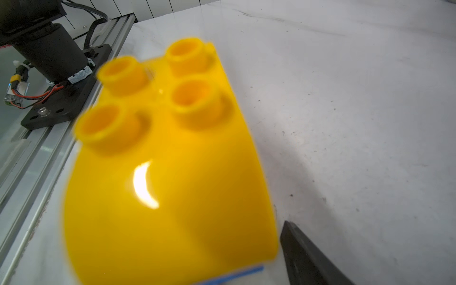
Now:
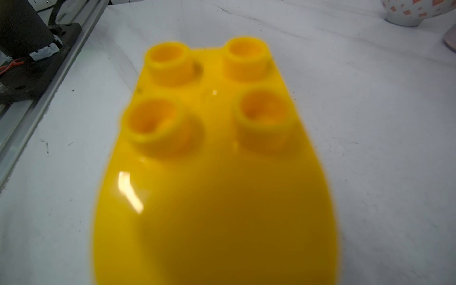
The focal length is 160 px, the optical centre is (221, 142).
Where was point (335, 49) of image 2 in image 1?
[380, 44]
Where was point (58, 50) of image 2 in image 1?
[91, 72]
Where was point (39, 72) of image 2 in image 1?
[75, 94]
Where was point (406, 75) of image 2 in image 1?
out of view
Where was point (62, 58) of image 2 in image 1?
[94, 79]
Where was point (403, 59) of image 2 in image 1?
out of view
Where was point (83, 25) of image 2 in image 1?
[112, 45]
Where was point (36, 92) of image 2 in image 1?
[73, 113]
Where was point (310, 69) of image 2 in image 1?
[350, 71]
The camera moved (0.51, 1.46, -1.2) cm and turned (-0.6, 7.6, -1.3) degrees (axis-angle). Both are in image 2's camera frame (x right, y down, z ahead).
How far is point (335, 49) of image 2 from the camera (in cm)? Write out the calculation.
Match in image 1: (380, 44)
Lens distortion: small, but non-square pixels can throw off triangulation
Estimated depth: about 23.0 cm
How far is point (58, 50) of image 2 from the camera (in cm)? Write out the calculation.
Match in image 1: (91, 72)
Lens distortion: small, but non-square pixels can throw off triangulation
Estimated depth: about 23.0 cm
